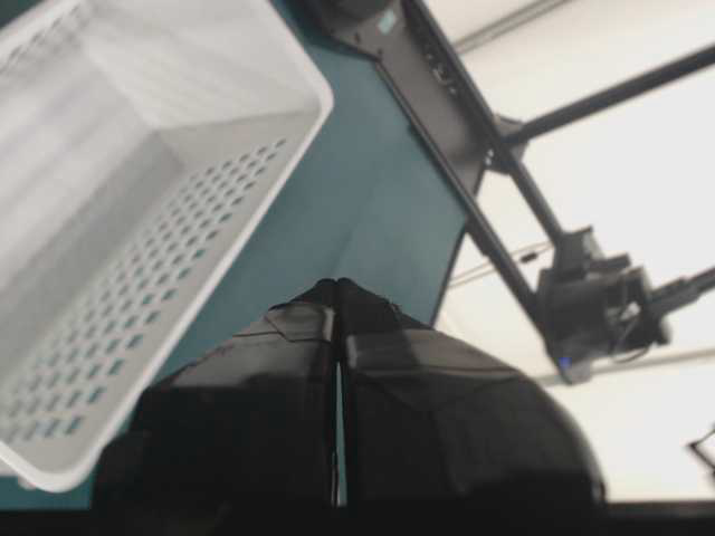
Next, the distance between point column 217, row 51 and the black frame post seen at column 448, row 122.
About 422 millimetres.
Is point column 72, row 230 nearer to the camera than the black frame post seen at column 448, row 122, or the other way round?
Point column 72, row 230.
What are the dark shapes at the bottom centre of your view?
My gripper's fingers
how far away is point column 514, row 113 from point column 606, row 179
About 221 millimetres.
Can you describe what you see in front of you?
I see a white plastic basket with perforated sides on a dark teal surface, and it looks empty as far as I can see. My dark gripper fingers are at the bottom of the view, close together. On the right there are black bars and some dark equipment against a pale background.
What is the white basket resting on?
A teal-coloured surface
